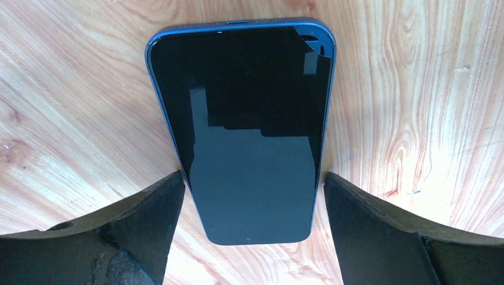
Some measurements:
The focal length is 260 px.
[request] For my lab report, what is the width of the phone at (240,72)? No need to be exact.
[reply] Close to 3 inches.
